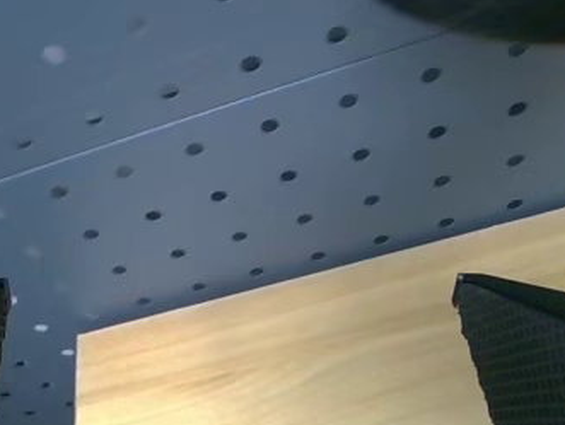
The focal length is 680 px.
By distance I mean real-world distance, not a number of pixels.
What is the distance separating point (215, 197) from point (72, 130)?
0.056 metres

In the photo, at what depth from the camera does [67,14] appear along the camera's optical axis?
0.530ft

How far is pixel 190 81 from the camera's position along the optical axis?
0.610ft

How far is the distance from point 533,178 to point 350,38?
0.319 ft

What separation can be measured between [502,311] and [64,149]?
0.141 meters

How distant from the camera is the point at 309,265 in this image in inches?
10.44

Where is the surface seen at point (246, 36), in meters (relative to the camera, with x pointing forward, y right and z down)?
(0.179, -0.010, -0.046)

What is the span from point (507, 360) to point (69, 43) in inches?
5.05

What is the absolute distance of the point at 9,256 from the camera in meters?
0.229

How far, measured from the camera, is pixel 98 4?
0.530 feet

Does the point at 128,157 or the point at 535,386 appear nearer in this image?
the point at 535,386

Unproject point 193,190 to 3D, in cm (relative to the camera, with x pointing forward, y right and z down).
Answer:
(22.1, -3.0, -0.7)

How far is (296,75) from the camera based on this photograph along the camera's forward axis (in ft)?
0.632

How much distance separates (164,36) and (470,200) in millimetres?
130

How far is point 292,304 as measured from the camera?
0.257m

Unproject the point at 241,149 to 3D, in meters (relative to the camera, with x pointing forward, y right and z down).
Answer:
(0.210, -0.013, -0.019)

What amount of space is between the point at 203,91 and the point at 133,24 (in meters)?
0.030

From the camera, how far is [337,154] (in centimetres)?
22.0

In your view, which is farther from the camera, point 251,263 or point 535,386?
point 251,263

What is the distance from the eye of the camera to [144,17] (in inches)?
6.59
